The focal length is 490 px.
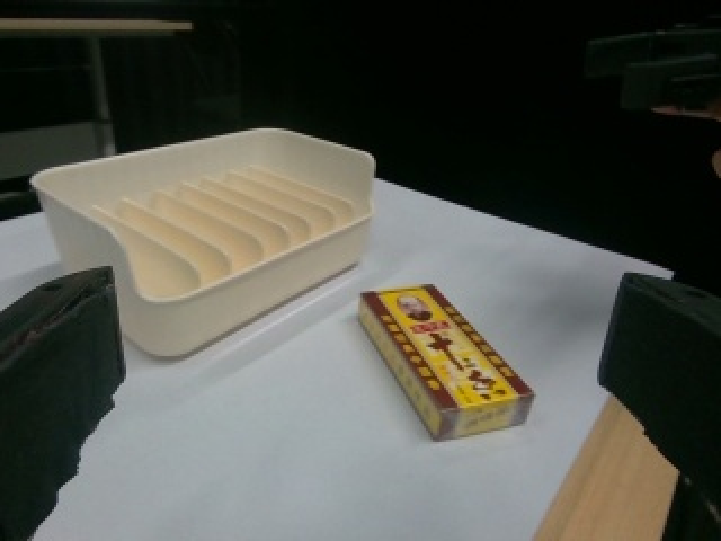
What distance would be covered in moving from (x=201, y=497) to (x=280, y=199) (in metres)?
0.244

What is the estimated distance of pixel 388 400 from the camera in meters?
0.293

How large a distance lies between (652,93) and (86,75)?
212.2 cm

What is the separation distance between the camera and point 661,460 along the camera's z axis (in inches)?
10.90

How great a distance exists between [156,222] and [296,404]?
0.541 ft

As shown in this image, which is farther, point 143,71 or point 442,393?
point 143,71

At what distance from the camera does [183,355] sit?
300 millimetres

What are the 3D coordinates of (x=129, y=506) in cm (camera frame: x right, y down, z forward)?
(-10.6, 10.8, 21.3)

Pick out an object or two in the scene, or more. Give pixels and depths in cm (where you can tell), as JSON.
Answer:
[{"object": "box", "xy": [442, 359], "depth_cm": 29.5}, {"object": "cream ribbed tray", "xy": [210, 233]}]

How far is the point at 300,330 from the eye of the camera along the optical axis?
0.344 m

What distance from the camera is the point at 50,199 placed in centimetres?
28.5

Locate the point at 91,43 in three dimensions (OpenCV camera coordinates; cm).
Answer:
(-88.8, -74.9, 153.0)

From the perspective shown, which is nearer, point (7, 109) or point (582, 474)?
point (582, 474)

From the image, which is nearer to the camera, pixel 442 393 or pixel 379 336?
pixel 442 393

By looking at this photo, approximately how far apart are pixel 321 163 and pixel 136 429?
278mm

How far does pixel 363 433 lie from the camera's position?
26.9cm

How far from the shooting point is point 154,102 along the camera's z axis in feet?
7.647

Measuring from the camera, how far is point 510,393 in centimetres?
27.6
